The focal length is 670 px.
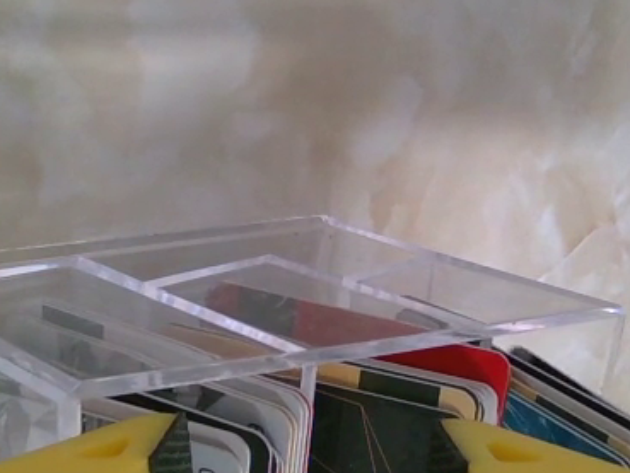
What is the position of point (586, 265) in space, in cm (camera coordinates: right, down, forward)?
(9.9, 1.0, 24.7)

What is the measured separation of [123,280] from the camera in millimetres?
124

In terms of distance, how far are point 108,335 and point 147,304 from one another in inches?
0.46

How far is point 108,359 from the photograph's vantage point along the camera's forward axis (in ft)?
0.316

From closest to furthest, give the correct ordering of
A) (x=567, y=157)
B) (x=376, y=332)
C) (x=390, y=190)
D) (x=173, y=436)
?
(x=173, y=436), (x=376, y=332), (x=390, y=190), (x=567, y=157)

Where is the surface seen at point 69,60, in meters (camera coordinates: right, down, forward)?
(-0.043, -0.030, 0.114)

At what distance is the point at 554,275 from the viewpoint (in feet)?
0.772

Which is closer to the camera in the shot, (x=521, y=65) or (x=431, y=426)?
(x=431, y=426)

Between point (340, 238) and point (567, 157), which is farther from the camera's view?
point (567, 157)

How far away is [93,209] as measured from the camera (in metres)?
0.125

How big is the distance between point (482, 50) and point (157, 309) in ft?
0.379

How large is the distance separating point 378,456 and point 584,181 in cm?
15.6

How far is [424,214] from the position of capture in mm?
183

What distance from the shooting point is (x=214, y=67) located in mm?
132

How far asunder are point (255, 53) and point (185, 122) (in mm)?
21

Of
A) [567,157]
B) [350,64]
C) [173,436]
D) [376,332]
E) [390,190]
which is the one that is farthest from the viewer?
[567,157]

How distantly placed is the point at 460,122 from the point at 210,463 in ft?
0.391

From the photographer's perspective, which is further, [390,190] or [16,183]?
[390,190]

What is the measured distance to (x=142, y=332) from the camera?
101 mm

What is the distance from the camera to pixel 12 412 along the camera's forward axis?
0.097 meters

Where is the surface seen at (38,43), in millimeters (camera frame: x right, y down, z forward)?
(-46, -32, 110)

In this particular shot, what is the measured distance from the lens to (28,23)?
10.8 centimetres

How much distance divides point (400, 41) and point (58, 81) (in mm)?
82
